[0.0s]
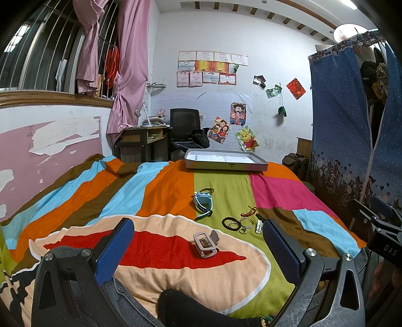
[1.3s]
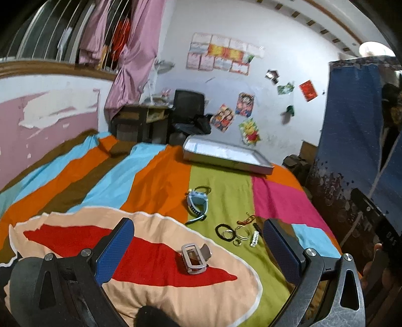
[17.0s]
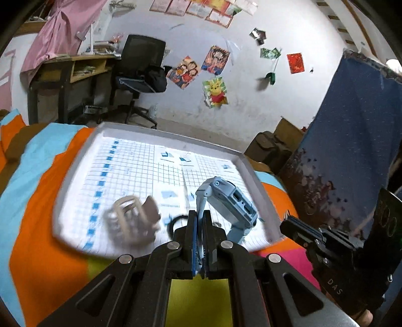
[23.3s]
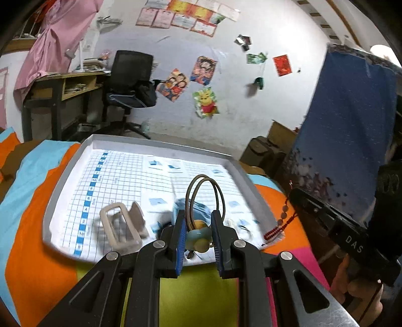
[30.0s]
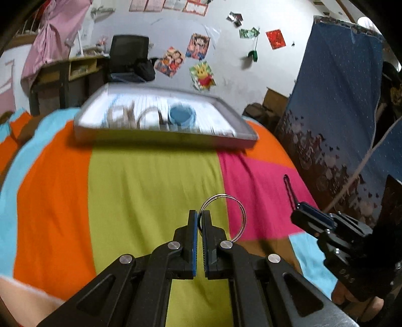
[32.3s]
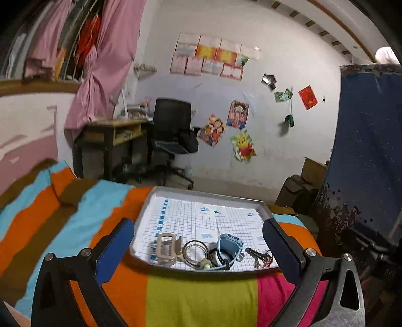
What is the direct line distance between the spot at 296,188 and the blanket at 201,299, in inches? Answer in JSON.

{"value_in": 50.5}

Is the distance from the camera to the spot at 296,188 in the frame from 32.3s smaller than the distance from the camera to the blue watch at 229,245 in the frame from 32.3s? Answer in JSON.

{"value": false}

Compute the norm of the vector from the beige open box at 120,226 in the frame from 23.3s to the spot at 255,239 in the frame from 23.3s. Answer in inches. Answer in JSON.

{"value_in": 8.3}

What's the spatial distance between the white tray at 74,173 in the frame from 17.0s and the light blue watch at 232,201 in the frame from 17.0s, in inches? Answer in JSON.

{"value_in": 8.5}

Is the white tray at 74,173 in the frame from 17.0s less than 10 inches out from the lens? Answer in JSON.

{"value": true}

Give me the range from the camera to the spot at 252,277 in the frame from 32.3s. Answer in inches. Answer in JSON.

{"value_in": 10.1}

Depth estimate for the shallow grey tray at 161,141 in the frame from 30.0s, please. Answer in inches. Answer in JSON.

{"value_in": 9.5}

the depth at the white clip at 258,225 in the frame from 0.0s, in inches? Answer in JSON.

{"value_in": 16.9}

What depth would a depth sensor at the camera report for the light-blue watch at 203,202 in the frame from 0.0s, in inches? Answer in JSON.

{"value_in": 19.4}

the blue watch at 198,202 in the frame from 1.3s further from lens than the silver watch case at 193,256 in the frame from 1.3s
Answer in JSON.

{"value": true}

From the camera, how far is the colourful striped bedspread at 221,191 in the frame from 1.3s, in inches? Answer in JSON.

{"value_in": 19.1}

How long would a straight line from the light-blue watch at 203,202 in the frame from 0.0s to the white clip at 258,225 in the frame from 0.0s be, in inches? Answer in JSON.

{"value_in": 7.6}

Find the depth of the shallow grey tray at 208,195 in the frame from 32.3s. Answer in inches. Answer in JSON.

{"value_in": 18.1}

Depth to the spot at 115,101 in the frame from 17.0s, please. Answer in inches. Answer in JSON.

{"value_in": 62.6}

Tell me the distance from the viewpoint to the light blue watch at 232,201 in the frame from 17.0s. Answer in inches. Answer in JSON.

{"value_in": 4.4}

